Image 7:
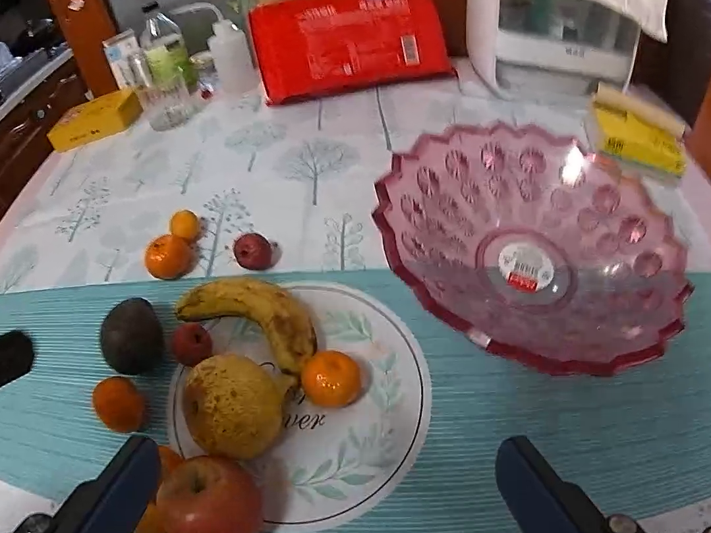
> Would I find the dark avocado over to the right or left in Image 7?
left
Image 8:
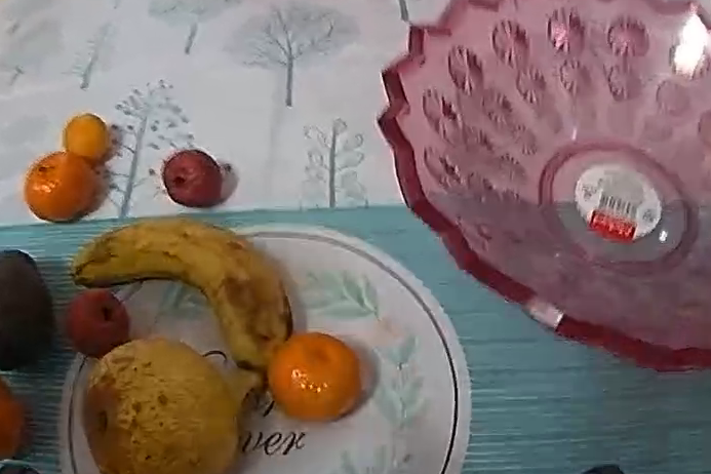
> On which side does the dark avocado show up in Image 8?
left
